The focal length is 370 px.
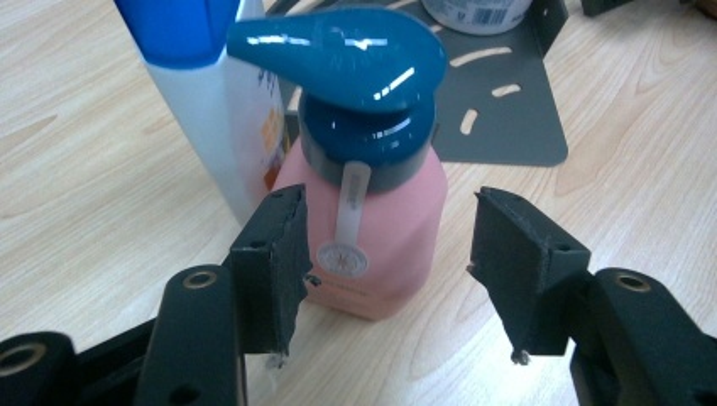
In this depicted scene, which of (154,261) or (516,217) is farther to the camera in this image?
(154,261)

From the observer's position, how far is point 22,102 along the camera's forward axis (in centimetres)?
25.1

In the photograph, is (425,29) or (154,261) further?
(154,261)

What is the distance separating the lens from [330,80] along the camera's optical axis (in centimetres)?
8.2

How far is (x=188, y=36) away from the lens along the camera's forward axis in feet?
0.30

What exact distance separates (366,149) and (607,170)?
23.0cm

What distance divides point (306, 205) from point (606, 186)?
22.9 cm

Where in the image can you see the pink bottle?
(381, 246)

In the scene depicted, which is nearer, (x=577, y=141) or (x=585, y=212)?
(x=585, y=212)

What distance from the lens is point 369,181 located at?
10.1cm

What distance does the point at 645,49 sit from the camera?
30.6 cm

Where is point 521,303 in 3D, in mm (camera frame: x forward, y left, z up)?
(83, -37, -23)

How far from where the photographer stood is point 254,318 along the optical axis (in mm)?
77

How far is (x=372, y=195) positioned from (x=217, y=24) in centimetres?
6.0

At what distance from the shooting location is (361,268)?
0.373 ft

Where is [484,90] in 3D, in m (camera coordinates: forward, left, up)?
(0.274, -0.094, 0.084)

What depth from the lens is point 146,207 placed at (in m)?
0.22

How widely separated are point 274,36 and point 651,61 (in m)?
0.35
